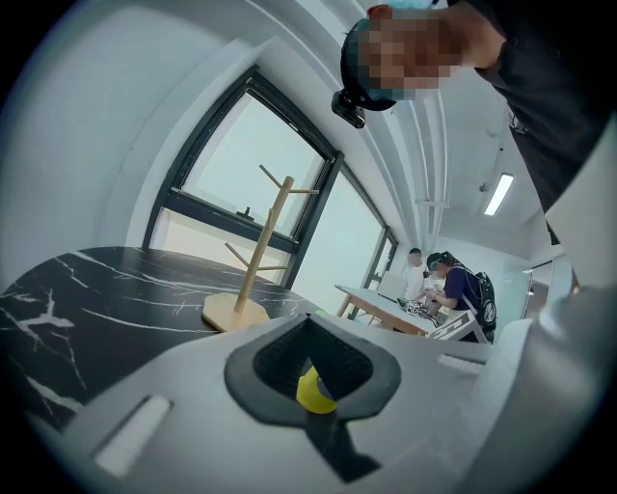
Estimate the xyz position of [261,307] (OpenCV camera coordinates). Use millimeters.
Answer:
(-124, 175, 364)

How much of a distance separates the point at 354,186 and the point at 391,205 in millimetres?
578

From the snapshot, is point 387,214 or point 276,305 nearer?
point 276,305

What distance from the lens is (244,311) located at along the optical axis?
30.9 cm

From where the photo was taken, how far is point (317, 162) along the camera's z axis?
3.649 feet

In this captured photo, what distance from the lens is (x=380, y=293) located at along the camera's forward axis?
141.5 centimetres

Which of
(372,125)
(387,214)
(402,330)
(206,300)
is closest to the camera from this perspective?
(206,300)

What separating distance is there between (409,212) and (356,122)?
2.320 meters

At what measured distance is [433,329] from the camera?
0.695 m

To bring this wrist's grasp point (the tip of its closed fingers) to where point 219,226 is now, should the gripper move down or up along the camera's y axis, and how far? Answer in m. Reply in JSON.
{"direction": "up", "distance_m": 0.140}

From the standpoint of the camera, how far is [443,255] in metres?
1.060

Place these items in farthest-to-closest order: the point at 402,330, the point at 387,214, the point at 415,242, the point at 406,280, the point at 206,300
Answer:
the point at 415,242 → the point at 387,214 → the point at 406,280 → the point at 402,330 → the point at 206,300

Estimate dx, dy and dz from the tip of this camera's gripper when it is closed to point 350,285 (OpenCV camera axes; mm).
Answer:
(598, 555, 1873)

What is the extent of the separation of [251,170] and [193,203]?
1.291 ft

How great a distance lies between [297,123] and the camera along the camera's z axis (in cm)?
82.2

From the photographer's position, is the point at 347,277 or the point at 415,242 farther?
the point at 415,242

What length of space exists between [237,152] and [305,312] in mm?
899

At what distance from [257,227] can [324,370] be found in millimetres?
868

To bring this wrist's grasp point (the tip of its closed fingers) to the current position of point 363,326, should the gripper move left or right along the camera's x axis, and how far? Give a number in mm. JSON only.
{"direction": "right", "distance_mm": 28}

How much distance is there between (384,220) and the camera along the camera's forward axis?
2.201 m

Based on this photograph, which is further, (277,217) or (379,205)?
(379,205)

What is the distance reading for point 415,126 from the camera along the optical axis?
2.396 feet

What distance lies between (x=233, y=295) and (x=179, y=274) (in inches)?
6.76

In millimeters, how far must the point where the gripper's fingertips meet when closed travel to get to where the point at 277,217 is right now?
240

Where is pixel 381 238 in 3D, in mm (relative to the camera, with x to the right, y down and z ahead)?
(1257, -62, 2341)

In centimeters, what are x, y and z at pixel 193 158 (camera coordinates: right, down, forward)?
(-54.1, -39.6, 52.6)

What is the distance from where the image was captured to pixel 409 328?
0.697 m
